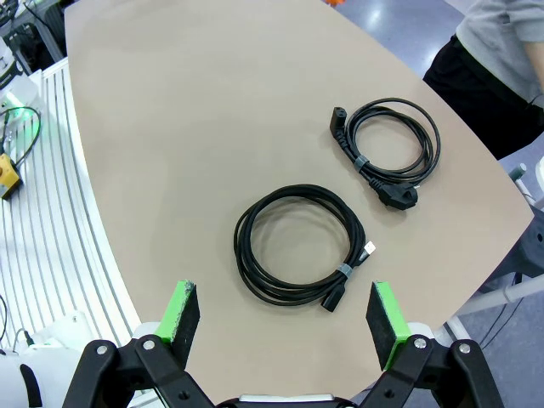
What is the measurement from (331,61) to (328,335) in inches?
18.07

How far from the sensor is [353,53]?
1.737 ft

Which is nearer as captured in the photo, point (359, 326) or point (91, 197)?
point (359, 326)

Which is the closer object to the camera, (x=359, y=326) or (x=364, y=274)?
(x=359, y=326)

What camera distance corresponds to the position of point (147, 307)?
0.34 meters

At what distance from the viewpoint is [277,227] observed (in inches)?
15.04

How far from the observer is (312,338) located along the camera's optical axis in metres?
0.33

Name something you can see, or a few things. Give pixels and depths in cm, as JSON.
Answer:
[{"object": "plug", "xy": [391, 151], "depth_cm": 43.4}]

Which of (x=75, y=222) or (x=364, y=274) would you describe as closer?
(x=364, y=274)

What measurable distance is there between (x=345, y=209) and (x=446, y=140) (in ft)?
0.80

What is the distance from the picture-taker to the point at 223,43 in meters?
0.53

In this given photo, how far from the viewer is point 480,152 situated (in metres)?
0.44

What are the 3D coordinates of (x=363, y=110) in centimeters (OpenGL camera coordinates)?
(13.9, 15.2, -44.4)

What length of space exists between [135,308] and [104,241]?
23.9cm

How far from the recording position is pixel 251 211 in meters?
0.37

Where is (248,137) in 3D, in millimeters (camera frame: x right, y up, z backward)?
(-36, 105, -438)

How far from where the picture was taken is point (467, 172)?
42.5 cm

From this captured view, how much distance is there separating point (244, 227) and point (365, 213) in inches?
6.30
